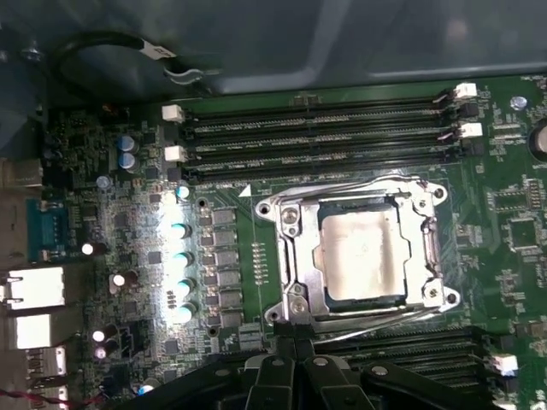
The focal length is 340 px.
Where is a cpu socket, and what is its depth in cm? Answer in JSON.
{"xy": [359, 251], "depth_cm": 17.3}
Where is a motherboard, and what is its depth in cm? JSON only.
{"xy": [530, 222], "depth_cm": 18.5}
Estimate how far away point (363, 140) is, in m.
0.18
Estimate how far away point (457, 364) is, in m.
0.17
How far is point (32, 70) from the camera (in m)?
0.13
